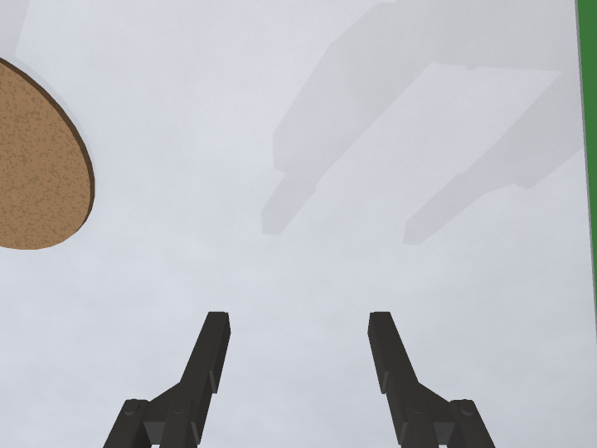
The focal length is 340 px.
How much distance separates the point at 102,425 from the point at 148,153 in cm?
23.1

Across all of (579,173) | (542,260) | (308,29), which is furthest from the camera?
(542,260)

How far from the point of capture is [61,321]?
0.691 feet

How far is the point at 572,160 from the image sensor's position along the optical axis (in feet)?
0.47

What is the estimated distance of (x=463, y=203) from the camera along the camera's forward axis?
0.513 ft

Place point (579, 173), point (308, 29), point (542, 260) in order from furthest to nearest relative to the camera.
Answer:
point (542, 260) > point (579, 173) > point (308, 29)

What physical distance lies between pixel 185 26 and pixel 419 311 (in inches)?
6.85

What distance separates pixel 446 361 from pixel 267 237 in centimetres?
13.4

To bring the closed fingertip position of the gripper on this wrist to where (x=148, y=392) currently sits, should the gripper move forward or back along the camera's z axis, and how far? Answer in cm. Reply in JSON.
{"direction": "forward", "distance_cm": 9.0}

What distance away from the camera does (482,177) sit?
0.492 feet

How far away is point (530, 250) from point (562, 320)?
5.4 centimetres

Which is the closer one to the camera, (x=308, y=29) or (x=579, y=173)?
(x=308, y=29)

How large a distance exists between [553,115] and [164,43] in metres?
0.15

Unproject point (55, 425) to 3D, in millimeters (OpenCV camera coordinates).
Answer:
(-189, 156, 268)

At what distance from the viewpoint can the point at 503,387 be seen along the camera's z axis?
0.706 ft

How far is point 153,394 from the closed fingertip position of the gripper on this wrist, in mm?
156

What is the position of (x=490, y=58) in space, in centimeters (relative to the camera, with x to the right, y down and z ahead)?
(7.1, -6.1, 12.7)

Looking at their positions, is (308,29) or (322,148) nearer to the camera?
(308,29)

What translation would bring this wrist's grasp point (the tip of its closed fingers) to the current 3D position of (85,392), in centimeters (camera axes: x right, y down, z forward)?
(-15.1, 7.6, 9.4)

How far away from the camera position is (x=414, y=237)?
0.547 feet

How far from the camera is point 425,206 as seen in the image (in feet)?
0.52

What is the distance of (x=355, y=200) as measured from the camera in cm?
15.9

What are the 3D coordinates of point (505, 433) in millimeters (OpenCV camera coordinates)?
(143, 145, 238)

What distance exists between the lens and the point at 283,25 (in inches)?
4.97

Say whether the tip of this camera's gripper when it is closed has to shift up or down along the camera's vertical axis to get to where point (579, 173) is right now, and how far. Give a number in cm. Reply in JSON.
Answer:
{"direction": "up", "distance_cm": 6.4}

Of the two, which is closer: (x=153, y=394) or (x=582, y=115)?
(x=582, y=115)

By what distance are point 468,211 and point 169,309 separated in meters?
0.17
